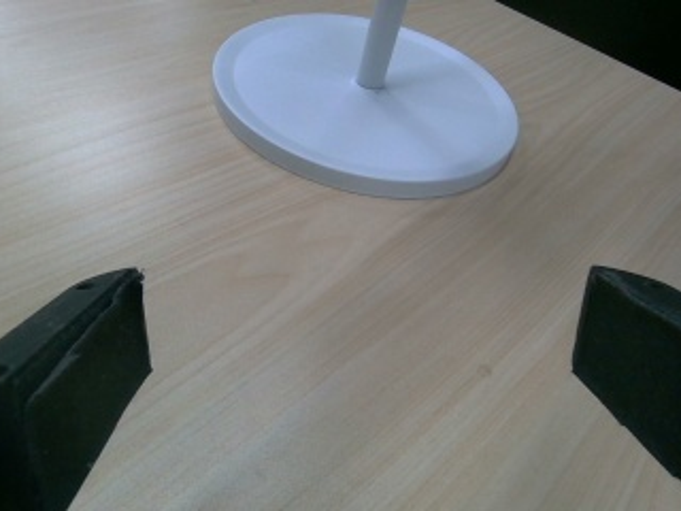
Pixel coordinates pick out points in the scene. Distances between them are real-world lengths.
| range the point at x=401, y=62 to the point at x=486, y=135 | 9 cm |
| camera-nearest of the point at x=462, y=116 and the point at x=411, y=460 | the point at x=411, y=460 |
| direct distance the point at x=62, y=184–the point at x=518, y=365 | 23 cm |
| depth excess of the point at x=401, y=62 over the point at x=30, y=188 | 13 cm |
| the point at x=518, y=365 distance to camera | 20 cm |
